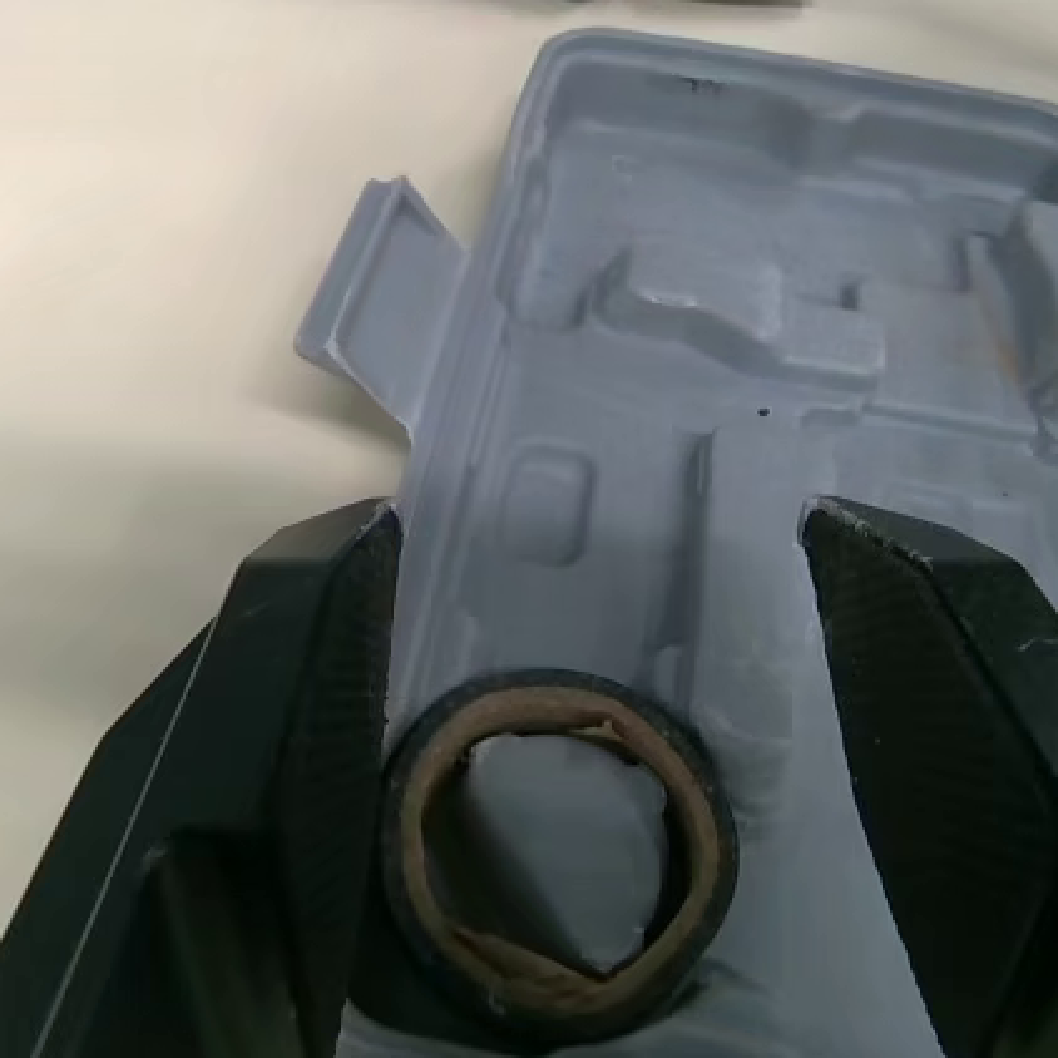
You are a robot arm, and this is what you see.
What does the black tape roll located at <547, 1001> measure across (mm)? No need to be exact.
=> 41
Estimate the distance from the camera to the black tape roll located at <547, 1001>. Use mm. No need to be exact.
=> 103
